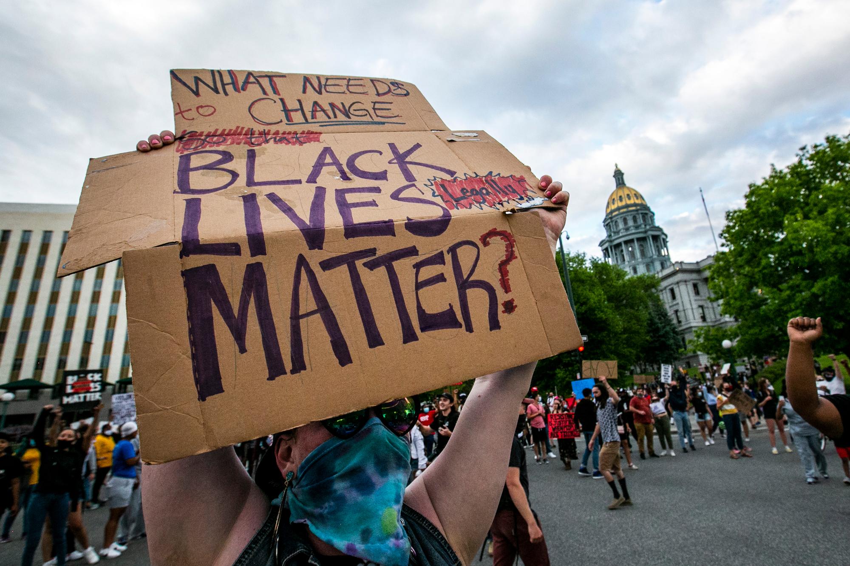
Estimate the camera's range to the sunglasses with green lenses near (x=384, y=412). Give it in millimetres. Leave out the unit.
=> 760
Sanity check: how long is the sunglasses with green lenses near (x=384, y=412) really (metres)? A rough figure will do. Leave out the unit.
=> 0.13
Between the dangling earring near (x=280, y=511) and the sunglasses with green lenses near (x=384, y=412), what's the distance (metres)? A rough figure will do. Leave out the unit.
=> 0.18
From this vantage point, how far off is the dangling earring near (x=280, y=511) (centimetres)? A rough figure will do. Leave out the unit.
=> 71
